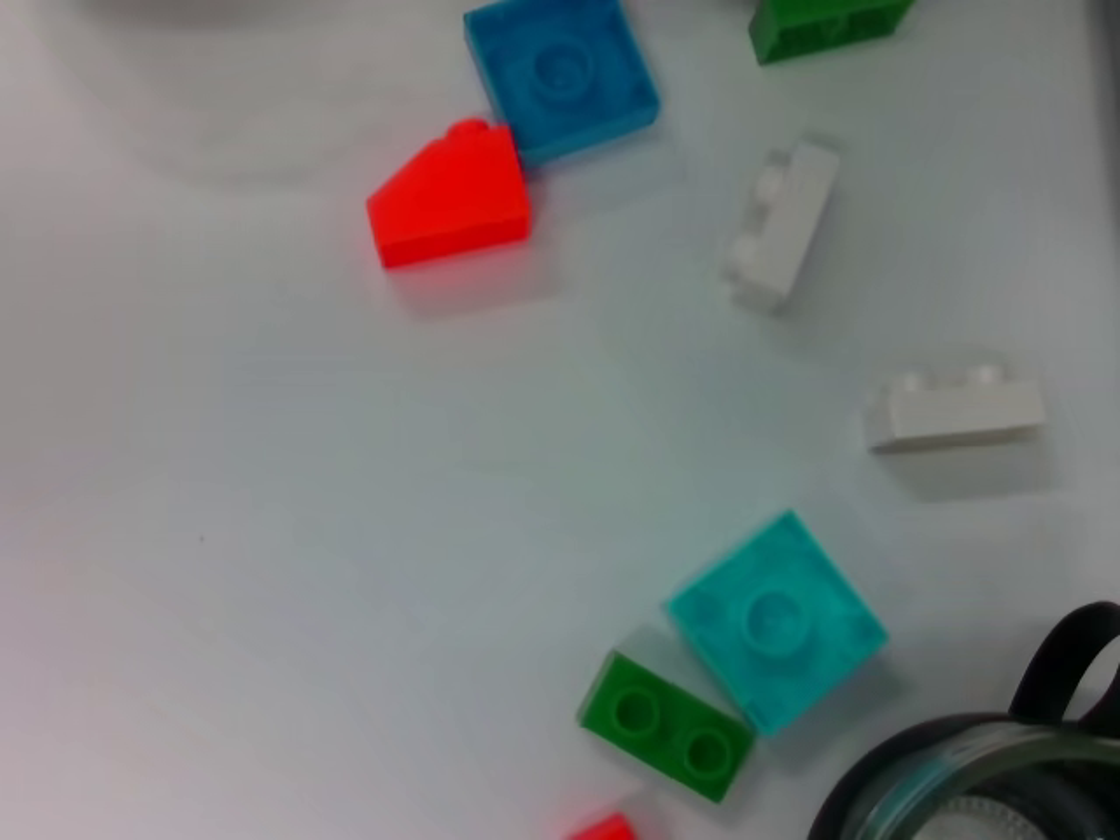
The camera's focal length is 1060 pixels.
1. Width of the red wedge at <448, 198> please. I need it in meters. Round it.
Somewhere near 0.03 meters.
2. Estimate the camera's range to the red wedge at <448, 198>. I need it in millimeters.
The red wedge at <448, 198> sits about 219 millimeters away.
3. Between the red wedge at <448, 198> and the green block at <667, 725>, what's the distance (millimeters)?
115 millimeters or so.
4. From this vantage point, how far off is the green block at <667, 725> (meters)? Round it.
Depth: 0.21 meters.
